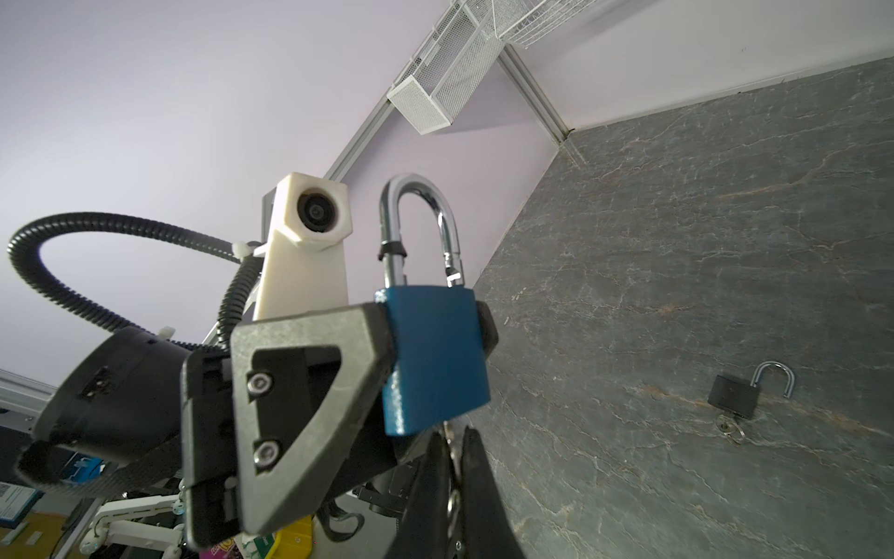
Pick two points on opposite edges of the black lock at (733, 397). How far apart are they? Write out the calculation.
Actual size ≈ 3.1 cm
Edge pixels: (728, 411), (741, 379)
Apparent size = √((741 − 728)² + (411 − 379)²) = 35 px
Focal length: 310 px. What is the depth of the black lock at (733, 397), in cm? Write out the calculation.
Depth = focal length × actual size / apparent size = 310 × 3.1 / 35 = 27.5 cm
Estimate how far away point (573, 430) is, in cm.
40.6
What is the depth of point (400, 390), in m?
0.079
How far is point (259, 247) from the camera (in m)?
0.178
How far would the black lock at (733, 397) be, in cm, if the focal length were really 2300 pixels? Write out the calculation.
Depth = focal length × actual size / apparent size = 2300 × 3.1 / 35 = 203.7 cm
